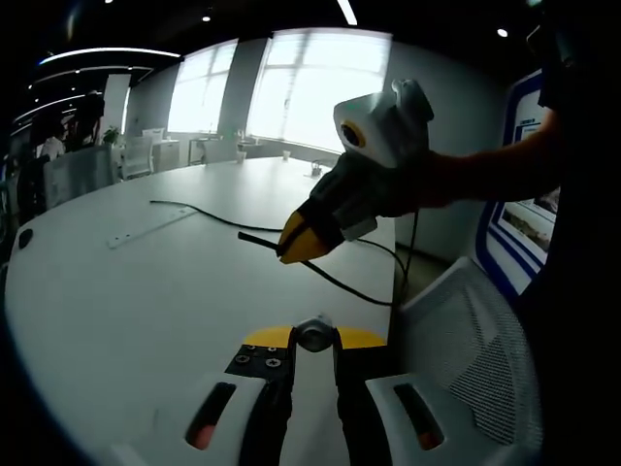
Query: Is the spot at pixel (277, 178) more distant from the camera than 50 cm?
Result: Yep.
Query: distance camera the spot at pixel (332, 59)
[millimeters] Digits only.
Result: 1993
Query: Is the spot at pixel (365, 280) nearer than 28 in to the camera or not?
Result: Yep.
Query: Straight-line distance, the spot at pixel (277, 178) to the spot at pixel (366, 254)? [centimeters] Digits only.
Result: 79.0
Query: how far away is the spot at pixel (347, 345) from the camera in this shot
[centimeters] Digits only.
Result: 8.8
